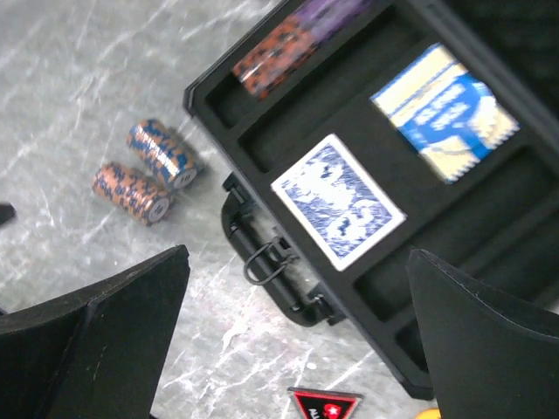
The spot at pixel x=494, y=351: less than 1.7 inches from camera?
No
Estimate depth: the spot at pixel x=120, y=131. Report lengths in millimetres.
Approximately 427 millimetres
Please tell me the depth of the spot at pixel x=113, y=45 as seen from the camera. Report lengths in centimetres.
Approximately 43.4 centimetres
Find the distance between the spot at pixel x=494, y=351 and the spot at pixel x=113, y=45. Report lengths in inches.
Approximately 18.7 inches
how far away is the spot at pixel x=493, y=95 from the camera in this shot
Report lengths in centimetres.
Approximately 27.0 centimetres
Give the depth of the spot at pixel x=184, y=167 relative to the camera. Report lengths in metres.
Approximately 0.366 metres
